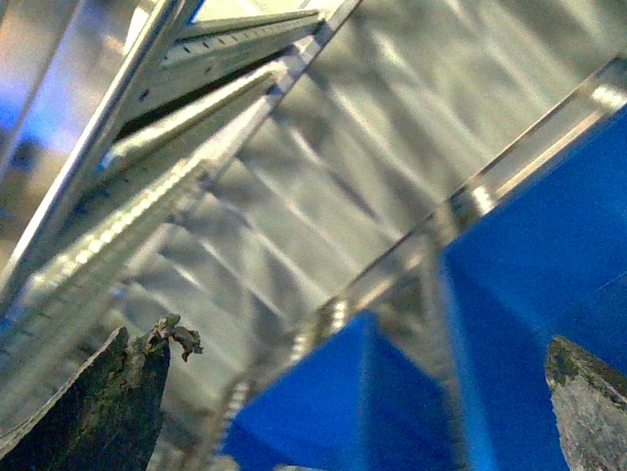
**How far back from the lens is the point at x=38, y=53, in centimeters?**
22.0

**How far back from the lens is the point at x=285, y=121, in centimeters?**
102.3

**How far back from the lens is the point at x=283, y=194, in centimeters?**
110.2

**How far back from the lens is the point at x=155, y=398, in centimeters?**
8.8

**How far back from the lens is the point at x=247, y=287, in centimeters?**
123.2

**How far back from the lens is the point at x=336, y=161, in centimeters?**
104.3

